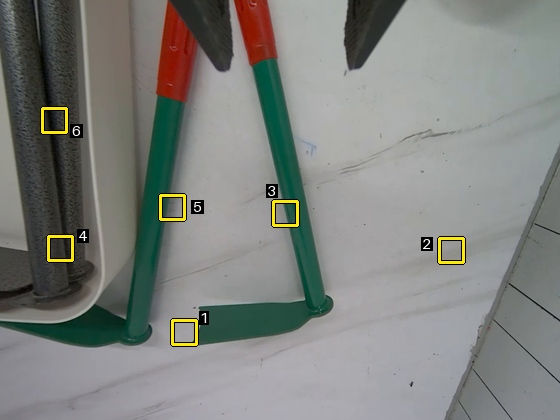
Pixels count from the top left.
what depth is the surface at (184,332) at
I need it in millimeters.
319 mm.
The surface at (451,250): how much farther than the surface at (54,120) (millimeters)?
49 mm farther.
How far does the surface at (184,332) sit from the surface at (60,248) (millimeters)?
Just about 145 mm.
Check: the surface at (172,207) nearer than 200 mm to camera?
No
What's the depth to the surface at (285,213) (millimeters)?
I'd estimate 277 mm.
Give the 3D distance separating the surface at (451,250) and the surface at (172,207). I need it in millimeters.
About 291 mm, straight-line.
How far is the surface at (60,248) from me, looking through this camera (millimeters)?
241 mm from the camera.
